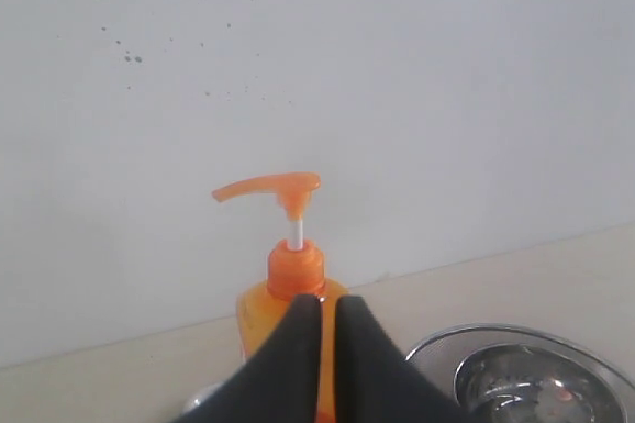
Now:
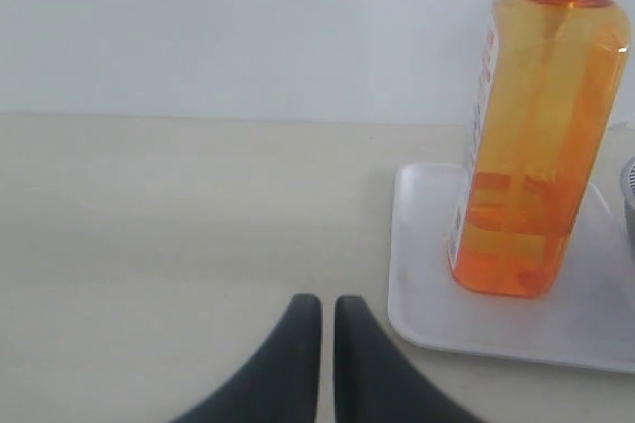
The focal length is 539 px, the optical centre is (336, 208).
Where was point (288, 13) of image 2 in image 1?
[30, 260]
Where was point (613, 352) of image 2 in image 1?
out of view
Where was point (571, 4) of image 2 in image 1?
hidden
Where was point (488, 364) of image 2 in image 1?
out of view
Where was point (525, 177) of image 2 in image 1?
out of view
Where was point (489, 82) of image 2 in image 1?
hidden
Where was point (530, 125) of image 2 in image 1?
hidden
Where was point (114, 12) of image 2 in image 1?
out of view
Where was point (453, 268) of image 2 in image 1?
out of view
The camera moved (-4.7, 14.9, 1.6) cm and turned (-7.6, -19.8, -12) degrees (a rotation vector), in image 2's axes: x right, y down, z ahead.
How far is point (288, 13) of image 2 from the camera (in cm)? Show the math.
In image 1: (30, 260)
Lens distortion: small
Without the rotation = (30, 260) rotated by (7.6, 19.8, 12) degrees = (245, 147)
Parallax in y = 147 − 13 = 134 px
Pixels from centre = 147 − 208 = -61 px
Depth = (focal length × move down − pixels from centre × move ahead) / parallax = (539 × 14.9 − (-61) × 1.6) / 134 = (8031.1 − (-97.6)) / 134 = 8128.7 / 134 = 60.7 cm
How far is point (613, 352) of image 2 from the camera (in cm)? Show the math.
In image 1: out of view, so can't triangulate
Depth by eye ≈ 36.3 cm
